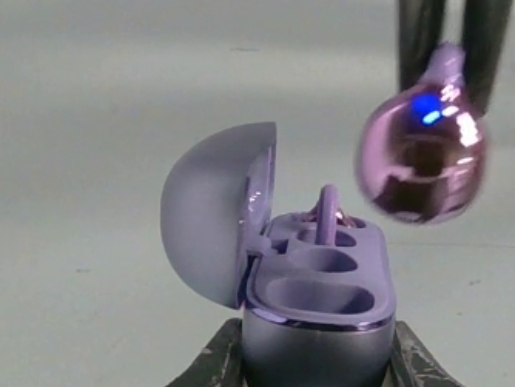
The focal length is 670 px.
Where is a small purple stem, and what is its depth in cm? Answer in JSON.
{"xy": [323, 236], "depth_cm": 12.6}
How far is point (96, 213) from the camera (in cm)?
50.8
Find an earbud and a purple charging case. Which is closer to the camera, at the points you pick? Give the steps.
Earbud: at (423, 148), depth: about 8.6 cm
Purple charging case: at (290, 267), depth: about 12.2 cm
Compare the depths: 8.6 < 12.2
Answer: earbud
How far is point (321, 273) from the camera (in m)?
0.12
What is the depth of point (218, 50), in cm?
58.6
